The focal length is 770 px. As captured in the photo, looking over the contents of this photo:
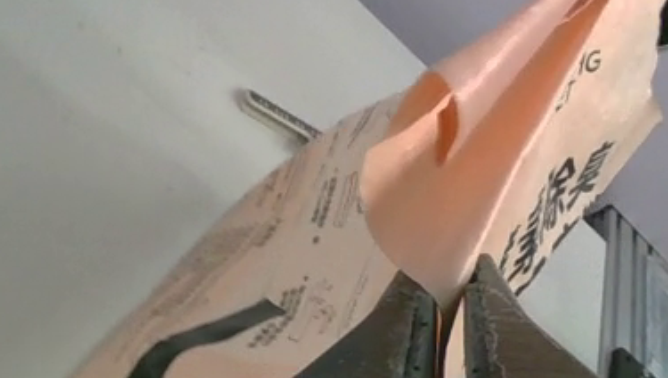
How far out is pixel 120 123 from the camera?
0.496 meters

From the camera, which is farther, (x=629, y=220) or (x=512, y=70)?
(x=629, y=220)

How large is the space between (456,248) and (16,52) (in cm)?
41.4

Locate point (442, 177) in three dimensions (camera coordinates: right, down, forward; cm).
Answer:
(1.9, -0.2, 13.1)

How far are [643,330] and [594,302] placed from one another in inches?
3.20

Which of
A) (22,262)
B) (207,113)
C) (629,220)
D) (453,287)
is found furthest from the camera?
(629,220)

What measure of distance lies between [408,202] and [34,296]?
0.325 m

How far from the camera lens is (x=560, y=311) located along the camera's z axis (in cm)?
69.7

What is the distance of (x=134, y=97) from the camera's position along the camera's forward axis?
20.24 inches

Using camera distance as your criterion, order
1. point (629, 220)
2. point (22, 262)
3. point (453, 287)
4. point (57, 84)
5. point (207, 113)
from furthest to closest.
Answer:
point (629, 220) > point (207, 113) > point (57, 84) > point (22, 262) > point (453, 287)

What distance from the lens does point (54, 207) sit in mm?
441

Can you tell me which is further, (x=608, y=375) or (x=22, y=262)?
(x=608, y=375)

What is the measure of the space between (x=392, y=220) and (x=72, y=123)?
1.256 ft

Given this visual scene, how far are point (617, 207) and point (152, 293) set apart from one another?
2.050ft

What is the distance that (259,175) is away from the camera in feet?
1.792

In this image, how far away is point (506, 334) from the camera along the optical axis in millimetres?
97

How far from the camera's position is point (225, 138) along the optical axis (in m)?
0.546

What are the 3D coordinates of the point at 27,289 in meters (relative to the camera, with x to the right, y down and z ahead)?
(-0.149, 0.050, 0.409)

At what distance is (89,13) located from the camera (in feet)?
1.735

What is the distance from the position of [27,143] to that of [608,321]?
21.66 inches

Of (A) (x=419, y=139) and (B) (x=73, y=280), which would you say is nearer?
(A) (x=419, y=139)

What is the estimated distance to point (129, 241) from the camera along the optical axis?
457 mm

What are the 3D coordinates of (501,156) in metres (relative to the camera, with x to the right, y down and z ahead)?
(0.030, -0.006, 0.132)
